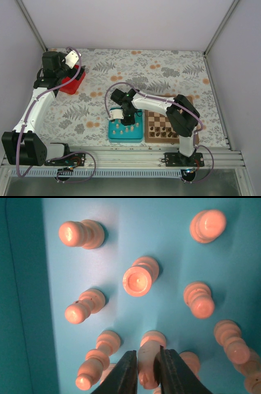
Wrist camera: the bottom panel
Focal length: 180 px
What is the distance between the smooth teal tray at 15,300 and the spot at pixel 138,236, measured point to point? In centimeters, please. 9.6 centimeters.
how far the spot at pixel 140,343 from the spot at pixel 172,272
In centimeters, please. 5.1 centimeters.
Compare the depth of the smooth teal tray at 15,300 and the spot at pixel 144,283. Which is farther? The smooth teal tray at 15,300.
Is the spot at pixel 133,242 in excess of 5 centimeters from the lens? Yep.
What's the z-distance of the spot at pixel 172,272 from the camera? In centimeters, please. 10.2 centimeters.
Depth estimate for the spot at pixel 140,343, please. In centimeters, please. 11.6 centimeters.
